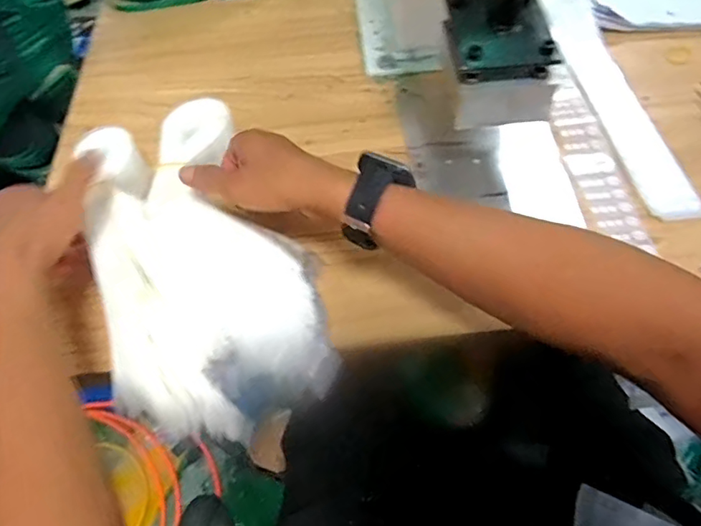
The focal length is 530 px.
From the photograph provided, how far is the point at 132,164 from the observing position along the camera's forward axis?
511mm

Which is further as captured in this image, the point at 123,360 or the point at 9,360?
the point at 123,360

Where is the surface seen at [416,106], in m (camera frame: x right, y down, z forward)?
(0.072, -0.171, 0.583)

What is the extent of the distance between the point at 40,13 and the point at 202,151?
335mm

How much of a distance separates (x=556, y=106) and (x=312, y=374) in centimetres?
39.0

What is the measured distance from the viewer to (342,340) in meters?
0.472

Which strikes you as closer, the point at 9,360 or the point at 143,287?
the point at 9,360

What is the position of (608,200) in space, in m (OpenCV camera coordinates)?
(0.239, -0.058, 0.496)

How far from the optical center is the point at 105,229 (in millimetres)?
453

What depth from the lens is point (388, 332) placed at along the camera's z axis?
0.469 m

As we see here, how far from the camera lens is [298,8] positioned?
716 millimetres

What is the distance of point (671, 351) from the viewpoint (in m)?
0.278

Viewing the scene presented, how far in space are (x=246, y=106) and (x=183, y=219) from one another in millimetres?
197

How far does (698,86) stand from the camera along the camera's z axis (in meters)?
0.563

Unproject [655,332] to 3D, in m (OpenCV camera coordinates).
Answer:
(0.161, 0.036, 0.282)

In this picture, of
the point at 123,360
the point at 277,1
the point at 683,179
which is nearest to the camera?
the point at 123,360

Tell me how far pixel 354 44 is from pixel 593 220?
0.355 m

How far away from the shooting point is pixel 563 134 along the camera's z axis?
543mm

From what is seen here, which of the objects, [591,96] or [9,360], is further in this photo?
[591,96]

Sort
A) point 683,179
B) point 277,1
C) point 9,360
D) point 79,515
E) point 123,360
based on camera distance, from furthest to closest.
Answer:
1. point 277,1
2. point 683,179
3. point 123,360
4. point 9,360
5. point 79,515

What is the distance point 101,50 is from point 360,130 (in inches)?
14.73

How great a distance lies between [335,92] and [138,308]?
13.12 inches

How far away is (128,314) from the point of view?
41.1 centimetres
